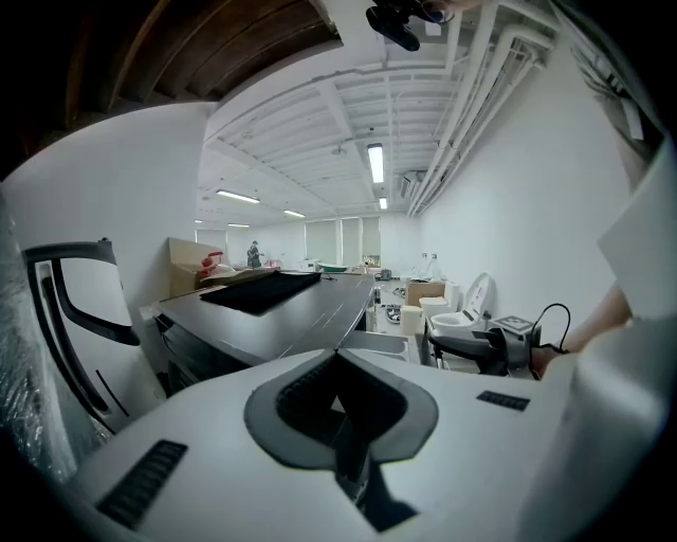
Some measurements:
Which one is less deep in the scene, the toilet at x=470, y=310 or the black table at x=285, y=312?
black table

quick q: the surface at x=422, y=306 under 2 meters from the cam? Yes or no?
no

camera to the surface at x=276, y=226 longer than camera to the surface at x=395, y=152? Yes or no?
yes

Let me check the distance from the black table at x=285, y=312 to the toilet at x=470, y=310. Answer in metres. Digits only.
2.23

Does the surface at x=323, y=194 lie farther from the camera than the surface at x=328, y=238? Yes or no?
no

